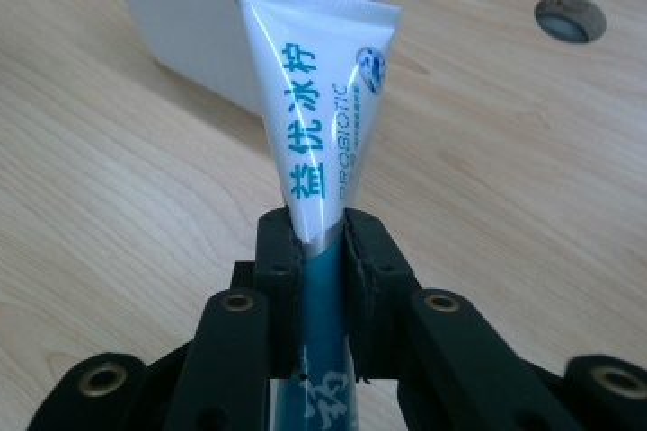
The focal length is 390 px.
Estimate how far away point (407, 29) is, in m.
0.284
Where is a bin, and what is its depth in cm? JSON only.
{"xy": [198, 45], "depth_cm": 22.2}
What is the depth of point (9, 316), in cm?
21.4
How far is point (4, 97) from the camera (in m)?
0.270
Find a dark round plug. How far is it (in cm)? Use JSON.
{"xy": [568, 18], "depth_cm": 29.2}
